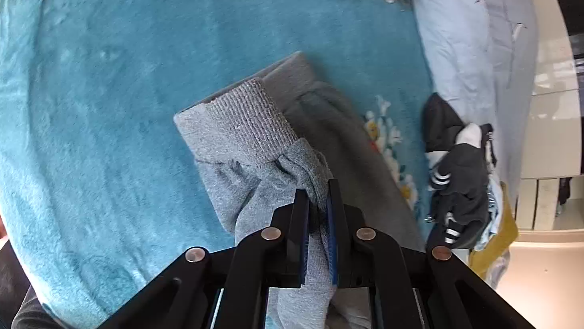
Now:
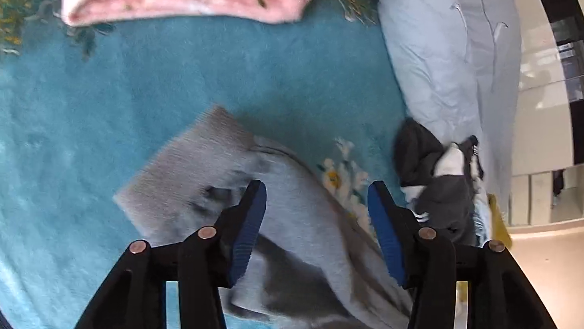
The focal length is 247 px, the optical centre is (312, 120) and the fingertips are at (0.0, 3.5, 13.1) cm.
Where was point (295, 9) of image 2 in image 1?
out of view
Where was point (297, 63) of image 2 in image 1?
[350, 28]
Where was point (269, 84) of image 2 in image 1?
[328, 40]
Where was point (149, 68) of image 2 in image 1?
[234, 7]
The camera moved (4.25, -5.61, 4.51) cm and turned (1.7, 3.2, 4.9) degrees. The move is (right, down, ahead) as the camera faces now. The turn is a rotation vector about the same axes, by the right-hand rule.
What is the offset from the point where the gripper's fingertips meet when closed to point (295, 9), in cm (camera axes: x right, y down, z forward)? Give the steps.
In image 1: out of view, so can't triangulate
Depth by eye ≈ 27.5 cm
Right of the camera ≈ -2.1 cm
Down from the camera ≈ -13.3 cm
Offset = (right, down, depth) - fingertips = (-2.1, -13.3, 27.5) - (0.0, 3.5, 13.1) = (-2.1, -16.8, 14.4) cm
Would closing now pinch that exact spot? no
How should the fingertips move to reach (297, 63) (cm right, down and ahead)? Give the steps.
In image 1: (350, 28)
Lens distortion: too large to triangulate
Depth by eye ≈ 29.7 cm
Right of the camera ≈ -1.9 cm
Down from the camera ≈ -7.0 cm
Offset = (right, down, depth) - fingertips = (-1.9, -7.0, 29.7) - (0.0, 3.5, 13.1) = (-1.9, -10.5, 16.6) cm
Would closing now pinch that exact spot? no
